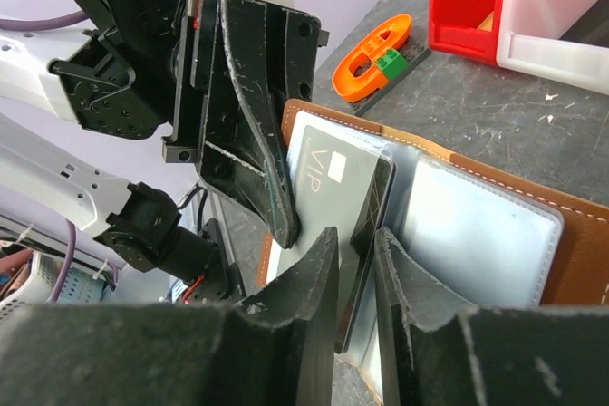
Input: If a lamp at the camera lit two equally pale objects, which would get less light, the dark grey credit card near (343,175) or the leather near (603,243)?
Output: the dark grey credit card
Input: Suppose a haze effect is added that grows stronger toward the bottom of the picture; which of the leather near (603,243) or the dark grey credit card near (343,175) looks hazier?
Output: the leather
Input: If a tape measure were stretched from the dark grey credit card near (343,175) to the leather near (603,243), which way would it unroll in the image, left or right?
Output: right
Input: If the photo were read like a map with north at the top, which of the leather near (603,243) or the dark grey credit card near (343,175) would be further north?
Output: the dark grey credit card
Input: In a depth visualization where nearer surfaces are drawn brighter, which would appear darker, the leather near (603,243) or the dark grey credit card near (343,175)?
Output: the dark grey credit card
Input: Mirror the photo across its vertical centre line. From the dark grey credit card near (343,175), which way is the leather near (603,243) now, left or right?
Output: left
